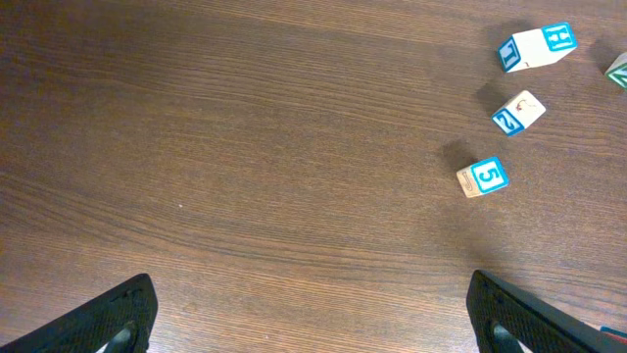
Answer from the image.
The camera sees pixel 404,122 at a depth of 35 centimeters.
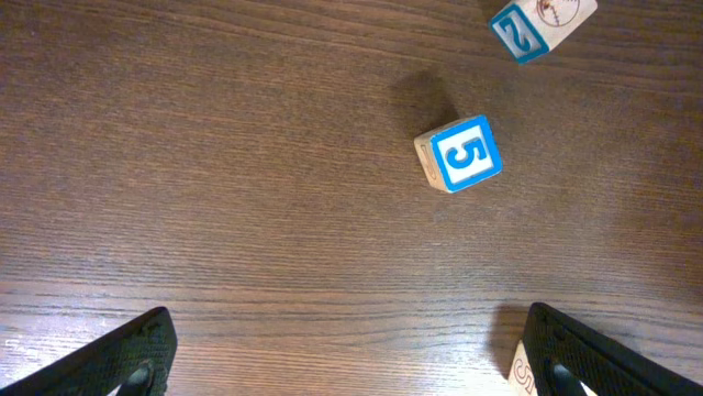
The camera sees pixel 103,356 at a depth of 7 centimeters.
